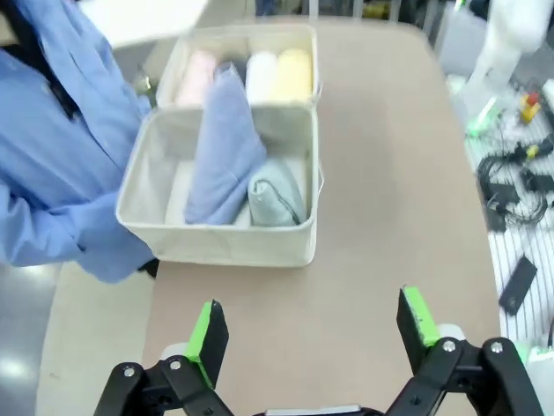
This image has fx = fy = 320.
distance from camera to the surface at column 122, row 287: 1.400 metres.
the surface at column 181, row 387 distance to camera: 0.081 metres.
front-most of the surface at column 89, row 392, the surface at column 343, row 338: The surface at column 343, row 338.
the surface at column 504, row 8-the surface at column 87, row 377 closer to camera: The surface at column 504, row 8.
estimated depth of the surface at column 225, row 366: 0.436 metres.
real distance the surface at column 89, row 392 to the surface at column 181, row 387: 1.588 metres.
